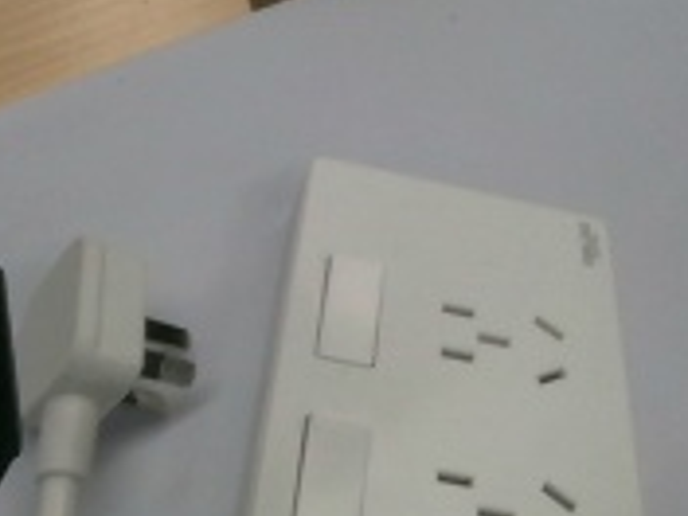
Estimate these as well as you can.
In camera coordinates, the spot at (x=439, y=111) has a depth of 29 centimeters.
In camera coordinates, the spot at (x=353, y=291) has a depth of 21 centimeters.
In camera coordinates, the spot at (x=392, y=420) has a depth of 19 centimeters.
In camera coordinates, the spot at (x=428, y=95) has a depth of 29 centimeters.
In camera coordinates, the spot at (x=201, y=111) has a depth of 27 centimeters.
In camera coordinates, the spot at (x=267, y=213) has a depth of 25 centimeters.
